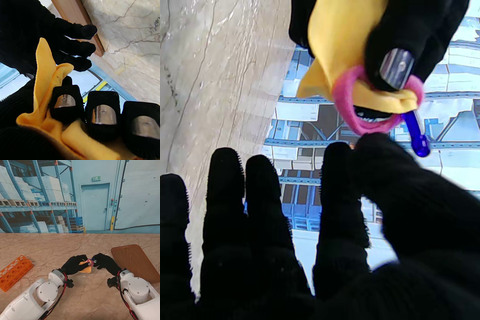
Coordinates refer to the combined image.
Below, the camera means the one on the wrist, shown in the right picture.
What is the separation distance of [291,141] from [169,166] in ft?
1.271

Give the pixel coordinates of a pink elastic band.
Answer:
(344, 102)

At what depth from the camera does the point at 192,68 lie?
0.727ft

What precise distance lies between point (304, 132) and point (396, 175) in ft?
1.753

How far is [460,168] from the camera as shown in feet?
1.775

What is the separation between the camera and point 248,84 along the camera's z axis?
398 mm

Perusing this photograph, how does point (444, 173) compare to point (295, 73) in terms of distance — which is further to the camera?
point (295, 73)

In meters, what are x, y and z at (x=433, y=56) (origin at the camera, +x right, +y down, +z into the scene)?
(0.062, -0.059, 0.151)

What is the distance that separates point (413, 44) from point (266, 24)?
413 mm

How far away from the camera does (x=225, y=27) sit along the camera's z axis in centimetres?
27.6

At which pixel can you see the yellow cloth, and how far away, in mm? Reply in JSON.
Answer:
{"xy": [338, 40], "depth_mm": 120}

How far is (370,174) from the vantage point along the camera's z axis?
0.082 metres

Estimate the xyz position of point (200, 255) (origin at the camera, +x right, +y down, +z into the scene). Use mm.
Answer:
(-169, 137, 320)

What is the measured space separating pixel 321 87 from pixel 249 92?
31.7 centimetres

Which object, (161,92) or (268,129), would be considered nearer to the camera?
(161,92)

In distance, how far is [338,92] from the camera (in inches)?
4.77

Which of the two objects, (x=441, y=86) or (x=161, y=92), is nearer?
(x=161, y=92)

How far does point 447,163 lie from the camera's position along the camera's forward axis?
0.548m

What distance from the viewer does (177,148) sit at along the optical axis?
219 mm
